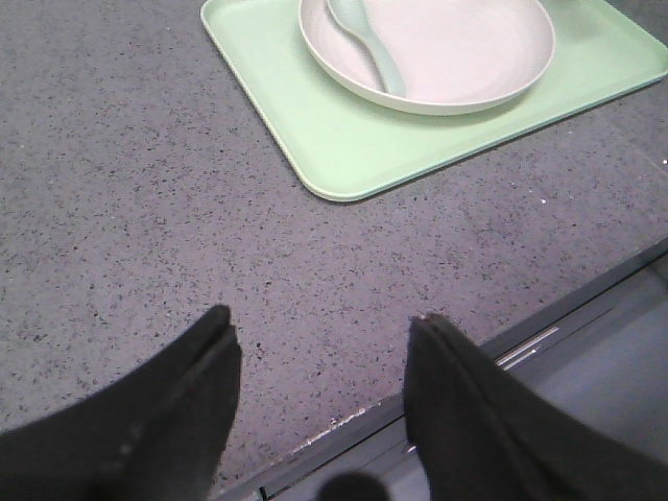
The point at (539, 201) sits 38.3 centimetres from the camera.
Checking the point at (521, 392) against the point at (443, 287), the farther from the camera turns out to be the point at (443, 287).
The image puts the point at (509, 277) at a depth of 34.5 centimetres.
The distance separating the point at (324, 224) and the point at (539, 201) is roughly 16.2 centimetres.
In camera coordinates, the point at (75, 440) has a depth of 6.6 centimetres.
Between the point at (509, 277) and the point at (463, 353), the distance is 26.6 centimetres.
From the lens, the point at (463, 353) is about 9.6 centimetres away.
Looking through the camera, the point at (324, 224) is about 36.1 centimetres away.
